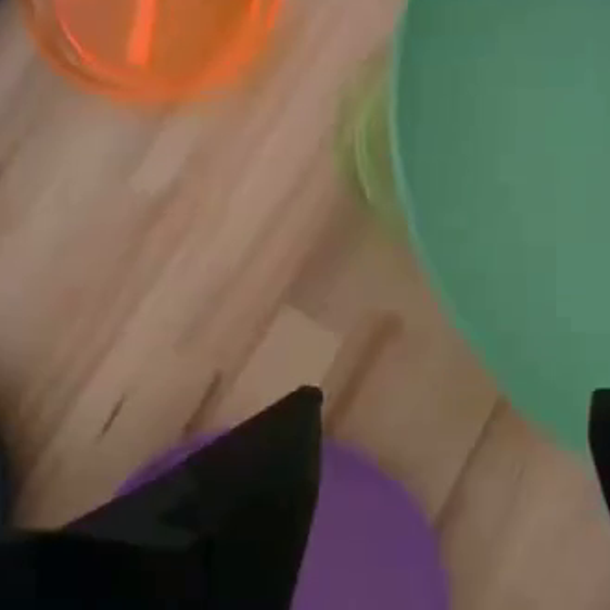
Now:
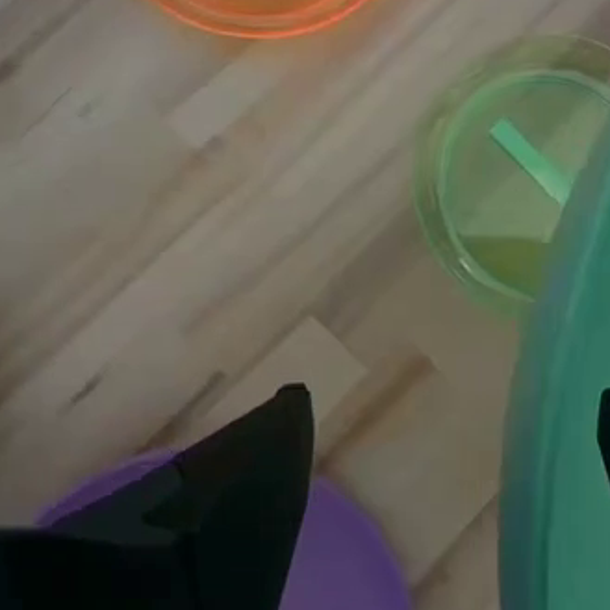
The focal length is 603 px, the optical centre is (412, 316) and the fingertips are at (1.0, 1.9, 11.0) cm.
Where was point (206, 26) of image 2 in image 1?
[142, 99]
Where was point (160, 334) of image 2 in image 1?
[164, 351]
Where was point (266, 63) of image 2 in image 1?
[195, 114]
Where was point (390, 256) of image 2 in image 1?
[338, 241]
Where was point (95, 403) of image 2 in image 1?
[124, 422]
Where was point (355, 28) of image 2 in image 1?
[263, 64]
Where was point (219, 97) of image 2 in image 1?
[164, 151]
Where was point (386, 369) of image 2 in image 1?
[360, 335]
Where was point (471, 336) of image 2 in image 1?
[427, 289]
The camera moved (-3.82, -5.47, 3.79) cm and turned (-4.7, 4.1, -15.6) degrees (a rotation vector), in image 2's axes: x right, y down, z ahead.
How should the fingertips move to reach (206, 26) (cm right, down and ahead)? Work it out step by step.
Match in image 1: (142, 99)
Lens distortion: small
Without the rotation = (142, 99) rotated by (4.7, -4.1, 15.6) degrees = (158, -43)
Parallax in y = -43 - 26 = -69 px
Pixels from centre = -43 - 316 = -359 px
Depth = (focal length × move down - pixels from centre × move ahead) / parallax = (603 × (-5.47) - (-359) × 3.79) / (-69) = (-3298.41 - (-1360.61)) / (-69) = -1937.8 / (-69) = 28.1 cm
Right of the camera = (x - centre x) × depth / focal length = (206 - 412) × 28.1 / 603 = -9.6 cm
Down from the camera = (y - centre y) × depth / focal length = (26 - 316) × 28.1 / 603 = -13.5 cm
Offset = (right, down, depth) - fingertips = (-9.6, -13.5, 28.1) - (1.0, 1.9, 11.0) = (-10.6, -15.4, 17.1) cm
Between the fingers? no
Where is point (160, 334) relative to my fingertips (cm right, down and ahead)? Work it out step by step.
Match in image 1: (164, 351)
Lens distortion: small
Without the rotation = (164, 351) rotated by (4.7, -4.1, 15.6) degrees = (118, 226)
Parallax in y = 226 - 334 = -108 px
Pixels from centre = 226 - 316 = -90 px
Depth = (focal length × move down - pixels from centre × move ahead) / parallax = (603 × (-5.47) - (-90) × 3.79) / (-108) = (-3298.41 - (-341.1)) / (-108) = -2957.31 / (-108) = 27.4 cm
Right of the camera = (x - centre x) × depth / focal length = (160 - 412) × 27.4 / 603 = -11.5 cm
Down from the camera = (y - centre y) × depth / focal length = (334 - 316) × 27.4 / 603 = 0.8 cm
Offset = (right, down, depth) - fingertips = (-11.5, 0.8, 27.4) - (1.0, 1.9, 11.0) = (-12.5, -1.1, 16.4) cm
Between the fingers? no
